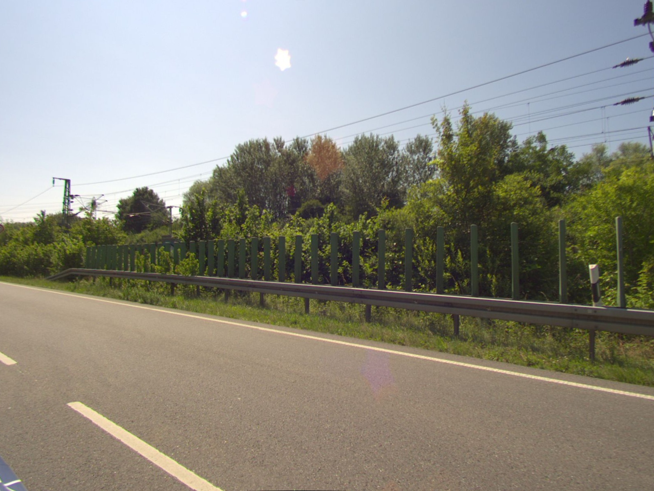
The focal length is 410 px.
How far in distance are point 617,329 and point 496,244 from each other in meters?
4.66

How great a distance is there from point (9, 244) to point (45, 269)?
347 inches

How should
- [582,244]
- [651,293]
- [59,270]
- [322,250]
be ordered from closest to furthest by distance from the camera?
[651,293]
[582,244]
[322,250]
[59,270]

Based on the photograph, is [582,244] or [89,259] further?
[89,259]

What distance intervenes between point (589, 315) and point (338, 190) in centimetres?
5180

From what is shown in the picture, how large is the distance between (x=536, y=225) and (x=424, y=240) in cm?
268

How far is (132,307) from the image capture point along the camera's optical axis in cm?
1111

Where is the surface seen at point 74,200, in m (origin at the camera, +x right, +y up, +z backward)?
(-28.86, 5.02, -44.92)

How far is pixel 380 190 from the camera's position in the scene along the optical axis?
150 ft

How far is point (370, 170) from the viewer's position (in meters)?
45.9

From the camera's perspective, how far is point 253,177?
59.2 m

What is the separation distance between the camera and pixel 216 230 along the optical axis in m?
19.2

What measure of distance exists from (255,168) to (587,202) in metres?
53.3

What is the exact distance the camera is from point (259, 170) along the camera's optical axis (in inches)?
2289

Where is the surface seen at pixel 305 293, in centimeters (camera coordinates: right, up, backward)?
(-52, -110, -958)

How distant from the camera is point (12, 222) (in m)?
36.1

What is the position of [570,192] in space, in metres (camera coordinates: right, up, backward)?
(5.50, 1.16, -9.58)

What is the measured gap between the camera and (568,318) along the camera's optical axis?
5.83 metres

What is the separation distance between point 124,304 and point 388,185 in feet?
124

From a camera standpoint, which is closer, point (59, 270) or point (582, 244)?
point (582, 244)

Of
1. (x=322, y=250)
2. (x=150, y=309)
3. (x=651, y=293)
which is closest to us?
(x=651, y=293)

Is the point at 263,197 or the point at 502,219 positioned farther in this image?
the point at 263,197

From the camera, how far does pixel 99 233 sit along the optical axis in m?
26.5
